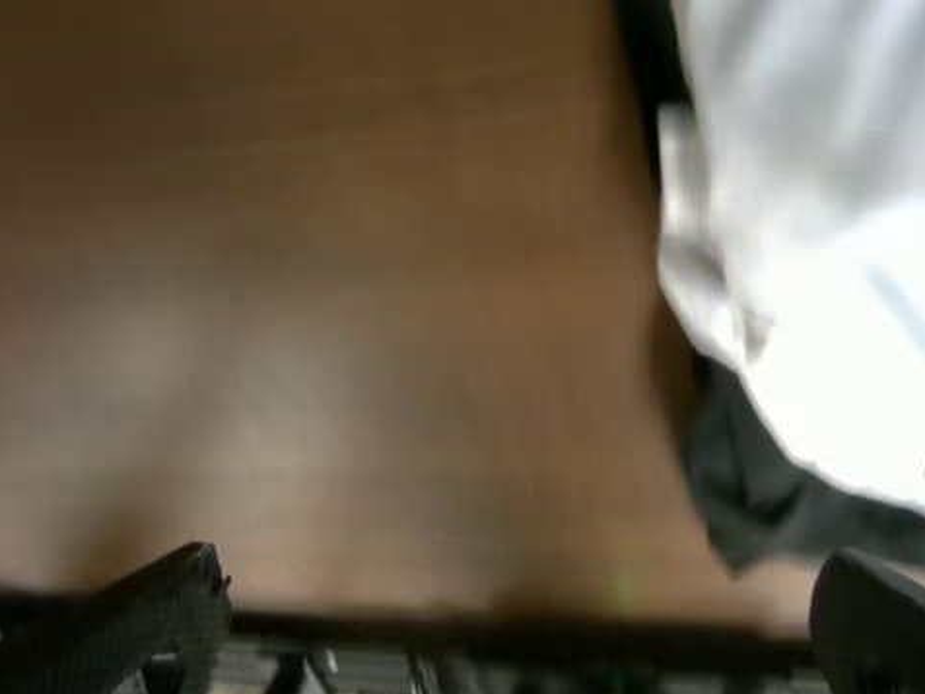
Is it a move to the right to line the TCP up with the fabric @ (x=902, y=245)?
yes
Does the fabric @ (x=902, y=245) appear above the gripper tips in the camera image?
yes
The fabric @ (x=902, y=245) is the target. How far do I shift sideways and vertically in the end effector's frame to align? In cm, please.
right by 11.0 centimetres, up by 2.3 centimetres
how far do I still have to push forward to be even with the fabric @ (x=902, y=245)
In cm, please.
approximately 10.5 centimetres
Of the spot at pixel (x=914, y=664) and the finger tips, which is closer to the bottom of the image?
the spot at pixel (x=914, y=664)
